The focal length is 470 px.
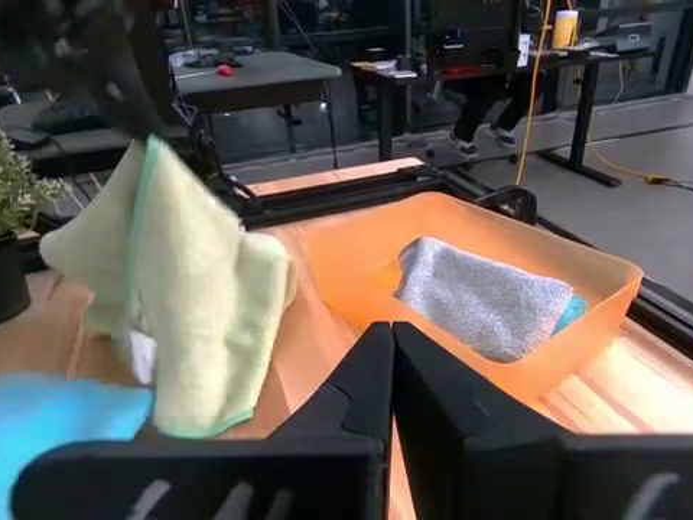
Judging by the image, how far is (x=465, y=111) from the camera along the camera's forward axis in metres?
3.00

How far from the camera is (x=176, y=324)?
0.33m

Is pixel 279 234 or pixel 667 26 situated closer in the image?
pixel 279 234

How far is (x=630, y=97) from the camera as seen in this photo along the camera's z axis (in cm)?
453.9

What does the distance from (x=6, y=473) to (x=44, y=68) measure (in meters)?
0.24

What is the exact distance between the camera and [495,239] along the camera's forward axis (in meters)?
0.53

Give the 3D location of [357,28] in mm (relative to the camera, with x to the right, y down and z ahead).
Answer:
(82, -1750, 3523)

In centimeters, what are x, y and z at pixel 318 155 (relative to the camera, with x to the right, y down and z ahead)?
(-21.6, -80.8, 361.8)

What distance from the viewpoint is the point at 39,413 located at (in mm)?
341

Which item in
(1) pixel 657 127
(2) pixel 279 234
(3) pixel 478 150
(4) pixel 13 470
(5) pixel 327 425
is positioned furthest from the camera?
(1) pixel 657 127

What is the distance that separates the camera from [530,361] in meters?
0.33

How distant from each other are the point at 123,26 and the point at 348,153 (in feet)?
10.98

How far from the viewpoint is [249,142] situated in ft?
12.03

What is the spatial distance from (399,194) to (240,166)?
9.784 ft

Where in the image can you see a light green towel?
(192,295)

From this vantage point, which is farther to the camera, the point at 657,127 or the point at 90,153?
the point at 657,127

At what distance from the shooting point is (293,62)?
43.88 inches

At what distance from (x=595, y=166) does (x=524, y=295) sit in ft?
11.13
